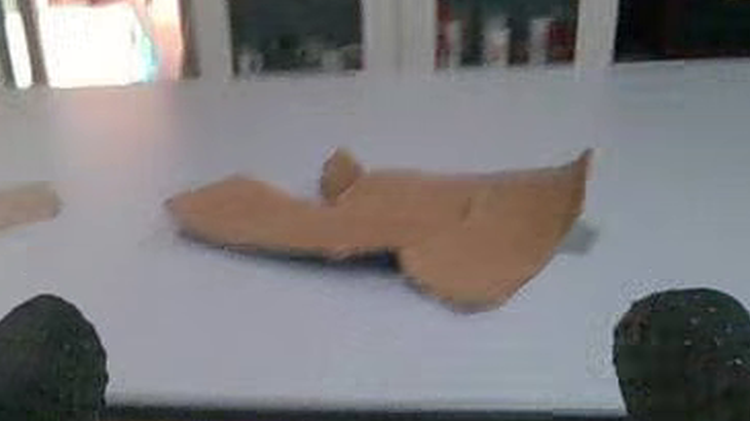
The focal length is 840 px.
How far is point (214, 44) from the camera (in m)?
1.337
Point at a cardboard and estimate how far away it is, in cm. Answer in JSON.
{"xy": [469, 237], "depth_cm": 44.2}
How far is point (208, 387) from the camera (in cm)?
34.9
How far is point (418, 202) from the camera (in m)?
0.502
